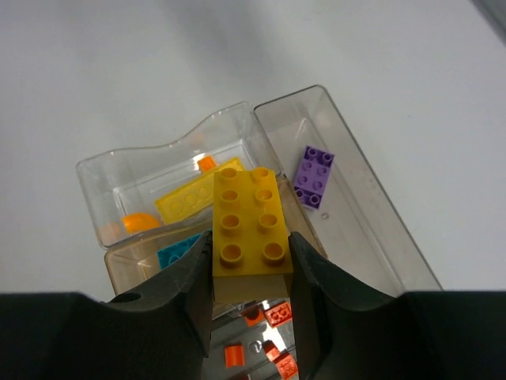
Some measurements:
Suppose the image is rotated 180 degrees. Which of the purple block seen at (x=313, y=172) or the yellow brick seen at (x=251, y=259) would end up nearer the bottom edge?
The purple block
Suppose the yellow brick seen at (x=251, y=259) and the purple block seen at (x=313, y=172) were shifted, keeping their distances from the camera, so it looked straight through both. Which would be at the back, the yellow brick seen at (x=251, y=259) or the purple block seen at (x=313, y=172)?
The purple block
